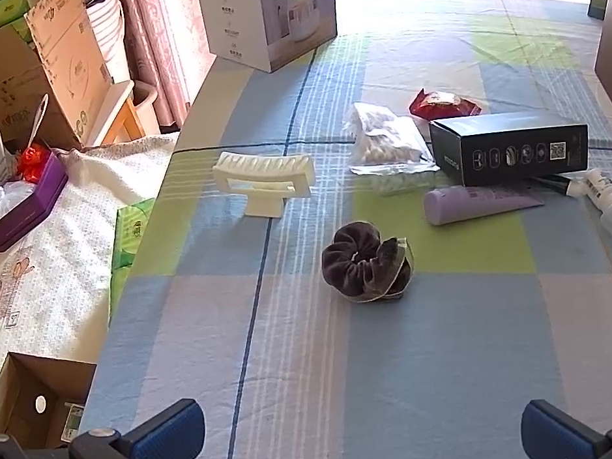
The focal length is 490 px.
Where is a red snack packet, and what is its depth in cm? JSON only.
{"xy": [442, 103], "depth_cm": 48.1}
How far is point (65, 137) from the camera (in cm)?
102.5
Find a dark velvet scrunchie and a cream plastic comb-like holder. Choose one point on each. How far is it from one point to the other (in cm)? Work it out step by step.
Dark velvet scrunchie: pixel (368, 261), depth ~ 34.5 cm
Cream plastic comb-like holder: pixel (264, 177), depth ~ 40.1 cm
Difference across the image ~ 11.5 cm
Depth difference = 40.1 - 34.5 = 5.6 cm
Straight-line distance = sqrt(difference across the image**2 + depth difference**2) = sqrt(11.5**2 + 5.6**2) = 12.8 cm
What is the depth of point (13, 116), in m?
0.918
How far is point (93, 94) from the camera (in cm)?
116.3
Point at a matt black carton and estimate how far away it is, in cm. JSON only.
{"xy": [510, 146], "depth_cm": 39.1}
